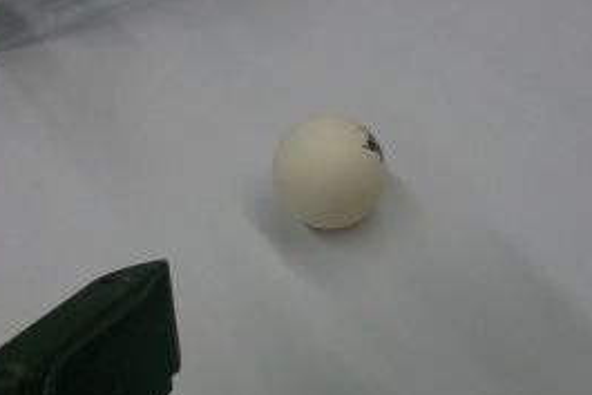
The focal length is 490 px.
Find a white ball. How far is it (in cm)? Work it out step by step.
Position in the image: (329, 170)
Endpoints: (273, 172), (385, 172)
Span in pixels = 385 - 273 = 112 px
Actual span ~ 3.8 cm
Distance = focal length * actual span / span in pixels = 490 * 3.8 / 112 = 16.6 cm
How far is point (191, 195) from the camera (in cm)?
18.5
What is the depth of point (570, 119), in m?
0.216
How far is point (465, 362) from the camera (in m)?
0.161
